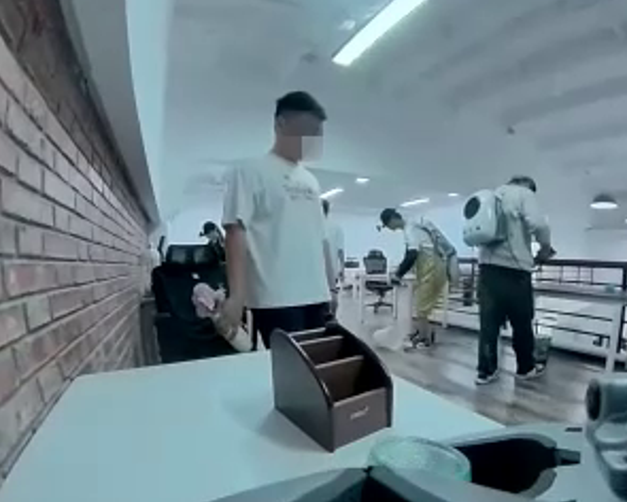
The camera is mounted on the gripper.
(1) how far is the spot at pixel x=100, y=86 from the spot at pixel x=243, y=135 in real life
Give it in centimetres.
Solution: Roughly 281.2 cm
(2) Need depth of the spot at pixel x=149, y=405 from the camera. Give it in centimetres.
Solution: Roughly 45.5 cm
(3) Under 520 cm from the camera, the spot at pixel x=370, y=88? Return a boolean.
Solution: True
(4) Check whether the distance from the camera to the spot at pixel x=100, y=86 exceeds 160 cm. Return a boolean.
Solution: False
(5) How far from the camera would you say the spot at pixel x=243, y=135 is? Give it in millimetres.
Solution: Roughly 3411 mm
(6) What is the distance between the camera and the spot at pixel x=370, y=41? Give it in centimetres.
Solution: Roughly 247.3 cm
